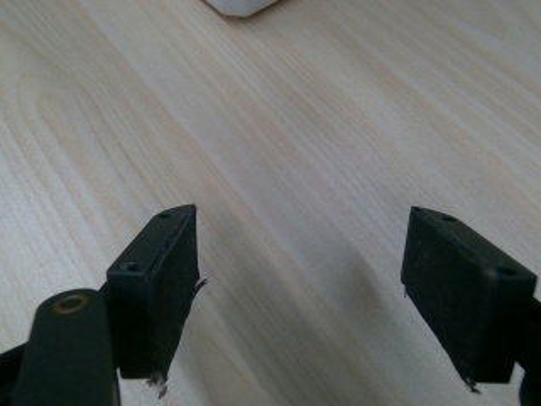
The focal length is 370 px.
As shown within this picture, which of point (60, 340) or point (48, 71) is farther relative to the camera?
point (48, 71)

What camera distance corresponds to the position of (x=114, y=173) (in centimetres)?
13.2

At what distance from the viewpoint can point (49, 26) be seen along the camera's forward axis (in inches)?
5.98

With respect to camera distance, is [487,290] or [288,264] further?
[288,264]

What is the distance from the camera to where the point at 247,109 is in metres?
0.142

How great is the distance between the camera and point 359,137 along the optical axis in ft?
0.459

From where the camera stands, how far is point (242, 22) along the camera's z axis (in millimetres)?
156

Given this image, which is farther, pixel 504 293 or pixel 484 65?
pixel 484 65

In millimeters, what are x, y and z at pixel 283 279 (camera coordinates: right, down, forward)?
(4, 25, 122)

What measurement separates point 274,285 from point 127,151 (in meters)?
0.072

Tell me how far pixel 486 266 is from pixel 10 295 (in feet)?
0.443

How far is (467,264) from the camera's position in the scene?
0.234ft

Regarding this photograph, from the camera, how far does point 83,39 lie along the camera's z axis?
0.493 ft

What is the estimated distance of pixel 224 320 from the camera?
117 mm

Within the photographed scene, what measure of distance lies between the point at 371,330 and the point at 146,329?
0.078 m

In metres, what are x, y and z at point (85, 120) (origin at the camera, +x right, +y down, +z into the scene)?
(-0.071, -0.031, 0.138)

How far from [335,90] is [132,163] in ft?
0.272
